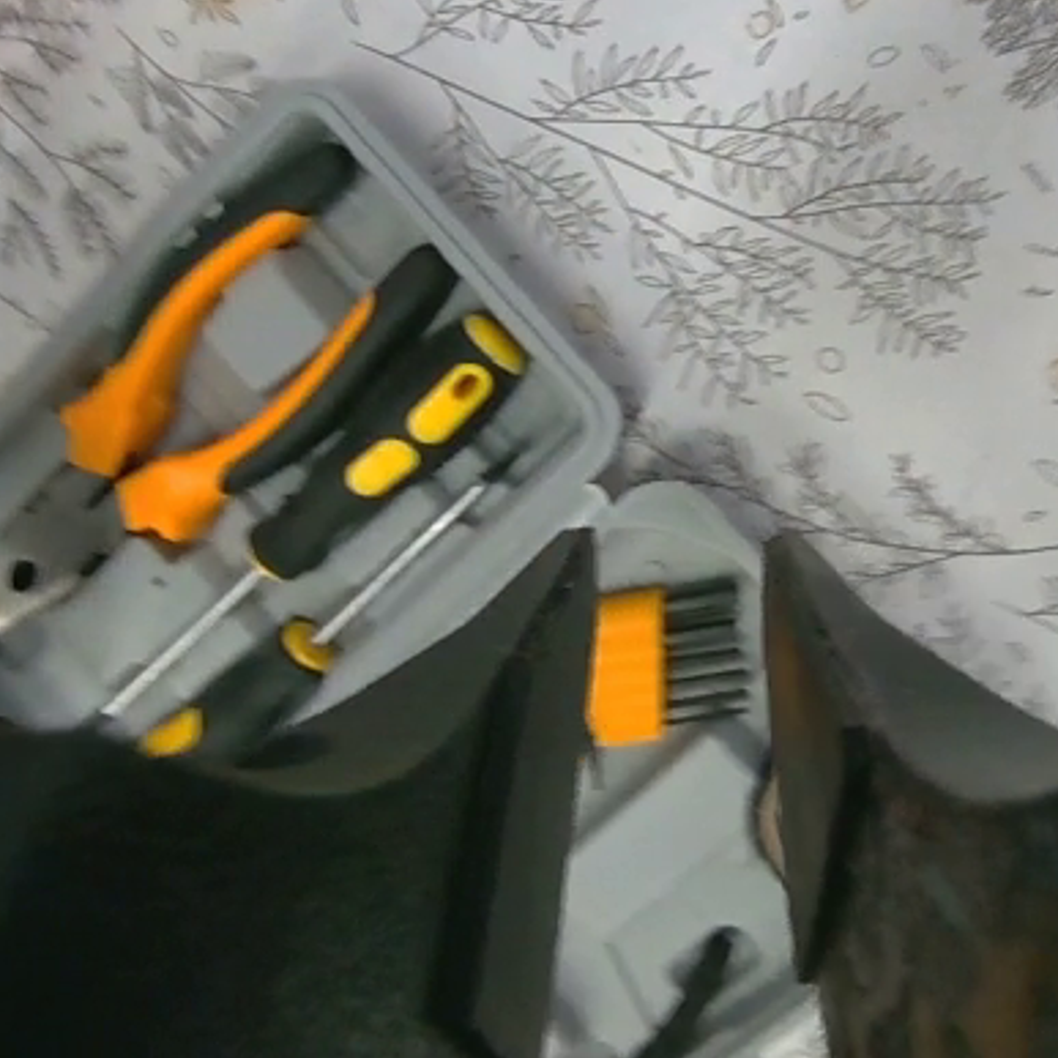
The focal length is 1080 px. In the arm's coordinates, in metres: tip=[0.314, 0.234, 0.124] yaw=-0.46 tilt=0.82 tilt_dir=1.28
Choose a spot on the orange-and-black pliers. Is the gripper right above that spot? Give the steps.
Orange-and-black pliers: pixel (99, 501)
Going straight down, the gripper lands at: (766, 462)
Error right in the picture: about -0.169 m
Error up in the picture: about -0.011 m
Picture right, in the arm's axes = (cos(yaw), sin(yaw)) = (cos(-0.46), sin(-0.46)) = (0.896, -0.444)
Picture up, in the arm's axes = (-sin(yaw), cos(yaw)) = (0.444, 0.896)
Move = error right * picture right + error up * picture up = -0.169 * (0.896, -0.444) + (-0.011) * (0.444, 0.896) = (-0.156, 0.065) m
New position = tip + move = (0.314, 0.234) + (-0.156, 0.065) = (0.158, 0.299) m
Length of the move = sqrt((-0.156)^2 + 0.065^2) = 0.169 m
Lined up (within 0.02 m)? 0.169 >= 0.02, so no
